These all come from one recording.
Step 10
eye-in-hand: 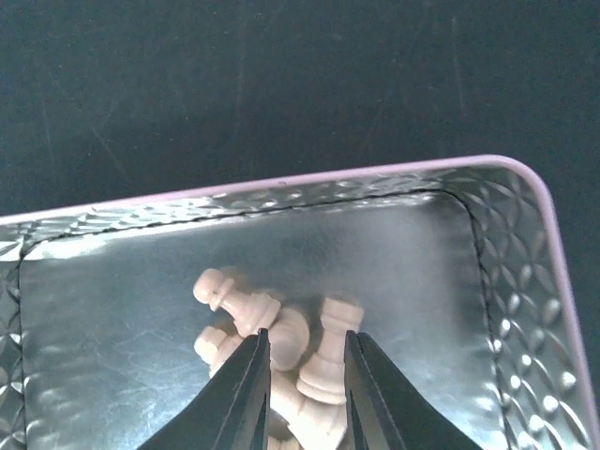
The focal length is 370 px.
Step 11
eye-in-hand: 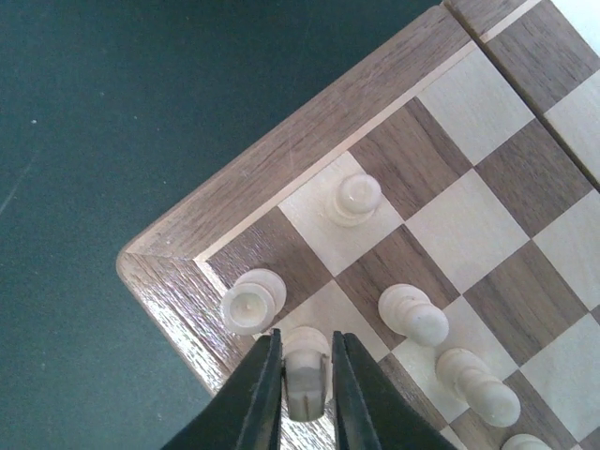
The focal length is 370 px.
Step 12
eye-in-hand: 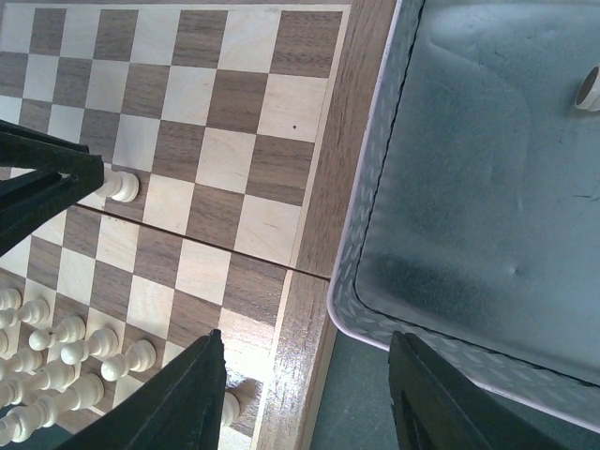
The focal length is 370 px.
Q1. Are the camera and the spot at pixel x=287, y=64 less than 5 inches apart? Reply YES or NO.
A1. NO

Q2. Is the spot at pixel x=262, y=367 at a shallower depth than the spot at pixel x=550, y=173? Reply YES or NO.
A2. NO

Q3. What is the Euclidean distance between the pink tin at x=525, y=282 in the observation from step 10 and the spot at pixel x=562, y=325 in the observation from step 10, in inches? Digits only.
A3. 0.6

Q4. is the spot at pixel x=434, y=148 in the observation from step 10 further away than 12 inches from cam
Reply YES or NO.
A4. NO

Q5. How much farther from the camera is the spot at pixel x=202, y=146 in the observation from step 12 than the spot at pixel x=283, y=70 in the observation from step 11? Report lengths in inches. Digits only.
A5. 1.6

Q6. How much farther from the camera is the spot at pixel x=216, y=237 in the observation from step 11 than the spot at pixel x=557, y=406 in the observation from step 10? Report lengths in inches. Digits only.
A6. 1.1

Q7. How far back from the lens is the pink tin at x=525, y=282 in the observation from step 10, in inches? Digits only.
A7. 3.9

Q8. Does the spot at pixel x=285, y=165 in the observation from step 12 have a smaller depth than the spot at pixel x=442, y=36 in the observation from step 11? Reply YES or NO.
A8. NO

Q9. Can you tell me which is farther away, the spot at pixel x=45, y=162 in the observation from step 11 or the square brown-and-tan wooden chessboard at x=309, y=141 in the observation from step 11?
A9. spot at pixel x=45, y=162 in the observation from step 11

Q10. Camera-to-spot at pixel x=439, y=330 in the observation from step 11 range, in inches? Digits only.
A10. 3.7

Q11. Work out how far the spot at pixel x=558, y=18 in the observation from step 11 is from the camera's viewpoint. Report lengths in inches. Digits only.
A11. 4.8

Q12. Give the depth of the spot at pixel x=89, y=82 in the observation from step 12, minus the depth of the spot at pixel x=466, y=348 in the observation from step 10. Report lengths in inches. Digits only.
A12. 3.7

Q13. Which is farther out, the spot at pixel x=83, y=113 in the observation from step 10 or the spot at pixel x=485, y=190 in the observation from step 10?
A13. spot at pixel x=83, y=113 in the observation from step 10

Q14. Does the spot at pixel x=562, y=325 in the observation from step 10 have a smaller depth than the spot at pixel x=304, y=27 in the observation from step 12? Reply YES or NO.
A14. YES

